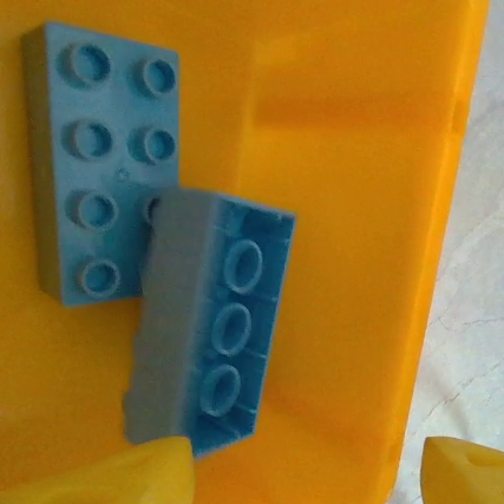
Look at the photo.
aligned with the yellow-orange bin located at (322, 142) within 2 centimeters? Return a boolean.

false

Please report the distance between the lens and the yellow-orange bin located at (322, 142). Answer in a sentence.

Measured from the camera, the yellow-orange bin located at (322, 142) is 13.6 centimeters away.

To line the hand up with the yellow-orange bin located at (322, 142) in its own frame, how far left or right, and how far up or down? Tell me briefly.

You'd move 0.5 centimeters to the right and 5.0 centimeters up.

